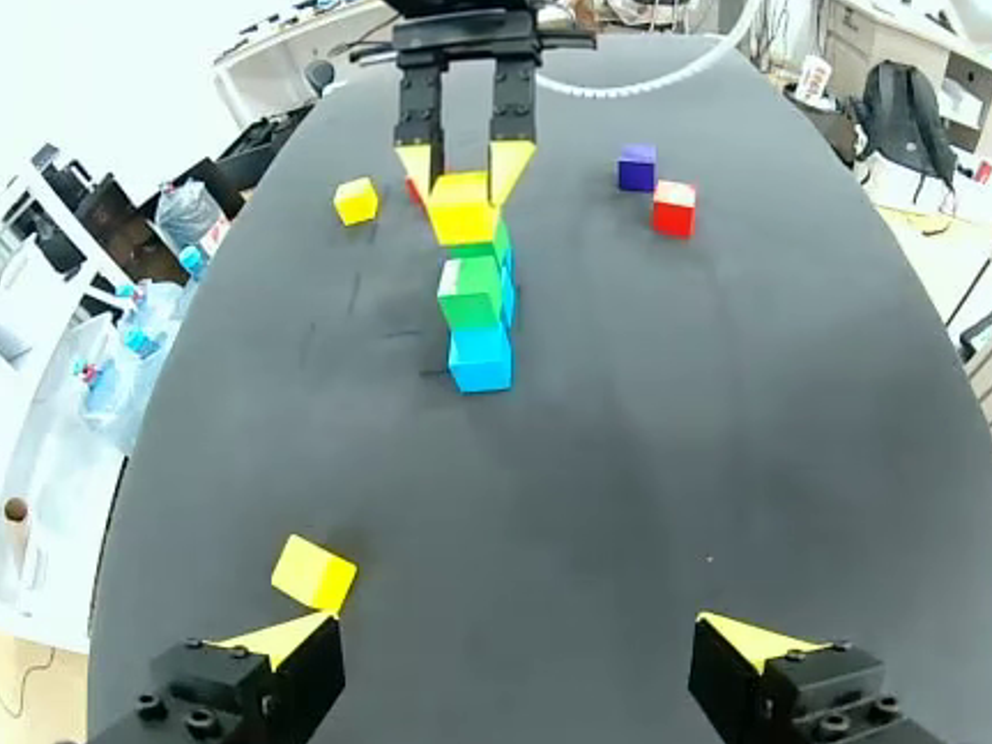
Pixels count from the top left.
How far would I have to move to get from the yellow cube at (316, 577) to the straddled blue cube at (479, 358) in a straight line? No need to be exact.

~15 centimeters

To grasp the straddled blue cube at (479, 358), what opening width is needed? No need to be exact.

~3 centimeters

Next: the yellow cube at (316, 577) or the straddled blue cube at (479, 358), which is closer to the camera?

the yellow cube

